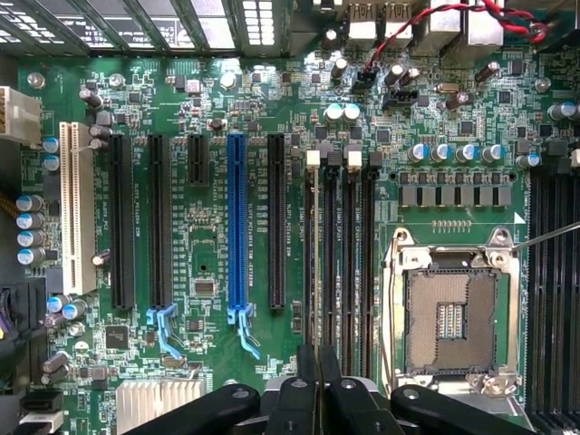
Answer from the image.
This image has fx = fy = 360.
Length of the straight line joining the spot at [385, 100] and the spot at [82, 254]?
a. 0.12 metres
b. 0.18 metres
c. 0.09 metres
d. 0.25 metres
b
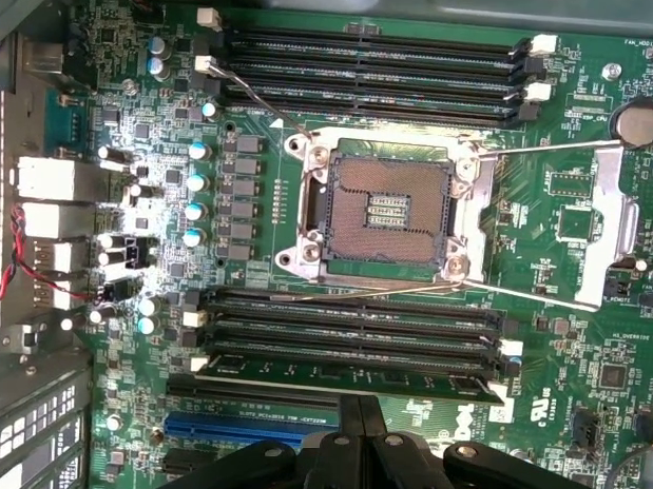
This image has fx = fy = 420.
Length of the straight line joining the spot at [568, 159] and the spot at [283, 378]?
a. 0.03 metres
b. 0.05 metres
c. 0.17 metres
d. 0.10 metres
c
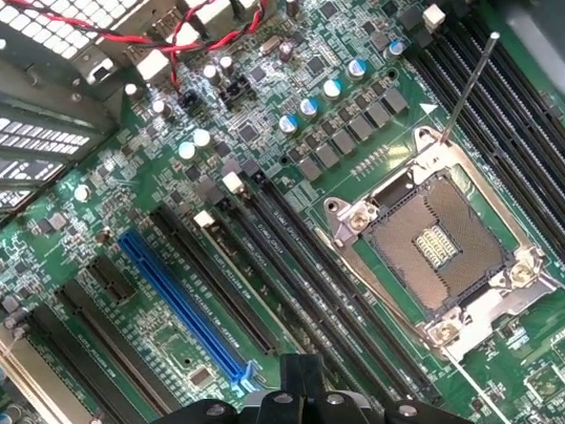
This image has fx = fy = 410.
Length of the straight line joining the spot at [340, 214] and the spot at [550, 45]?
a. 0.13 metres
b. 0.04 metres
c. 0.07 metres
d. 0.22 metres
a
